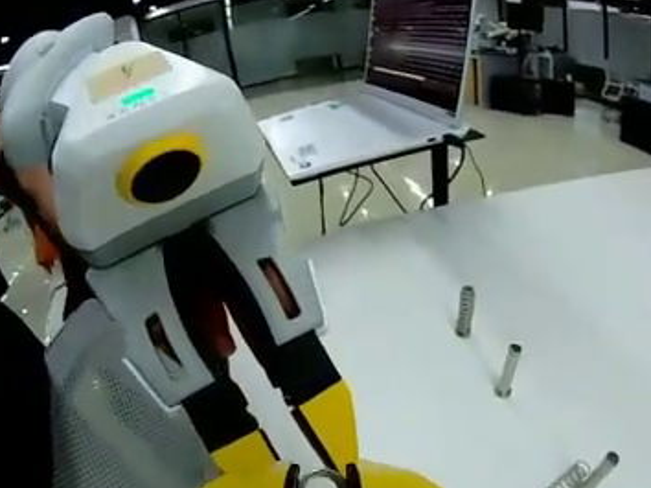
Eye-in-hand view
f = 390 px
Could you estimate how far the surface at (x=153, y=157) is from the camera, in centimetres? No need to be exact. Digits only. 10
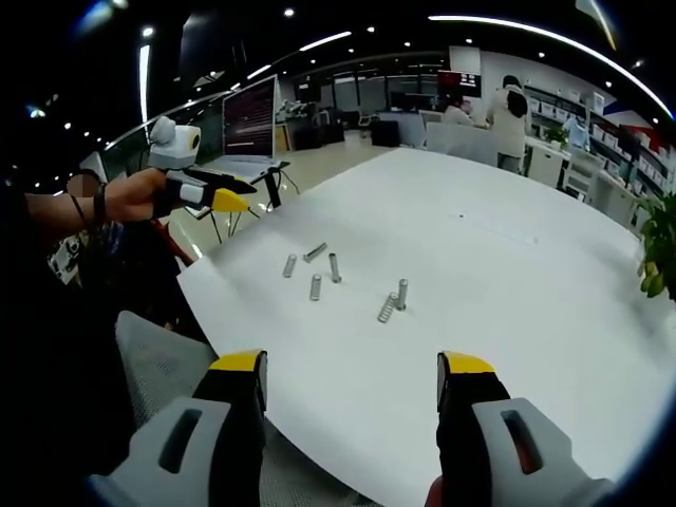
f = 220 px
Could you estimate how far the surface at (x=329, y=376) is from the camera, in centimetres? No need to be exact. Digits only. 26
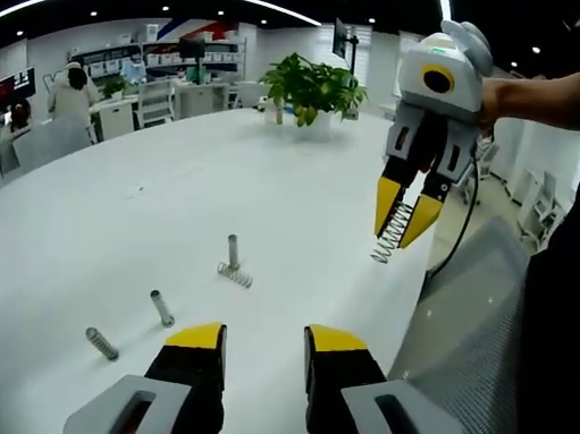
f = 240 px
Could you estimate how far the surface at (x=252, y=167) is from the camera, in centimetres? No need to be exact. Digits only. 63
